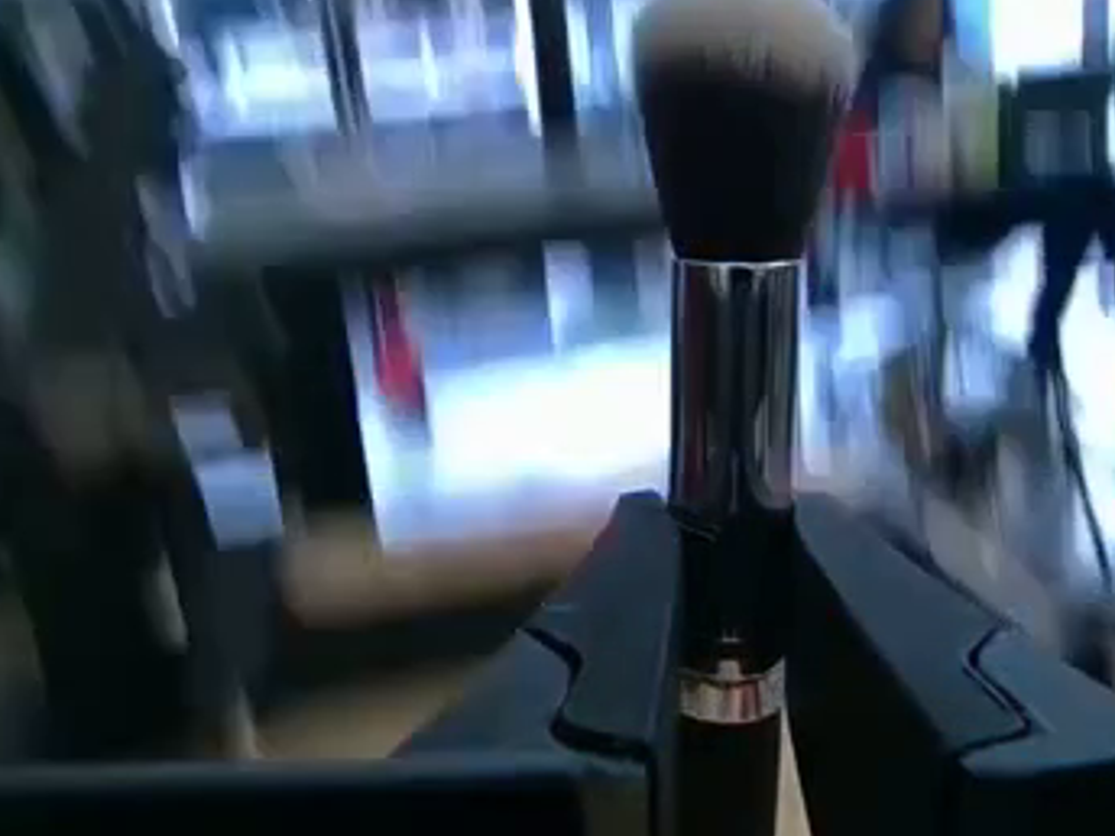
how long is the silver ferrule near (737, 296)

It measures roughly 2.3 centimetres.

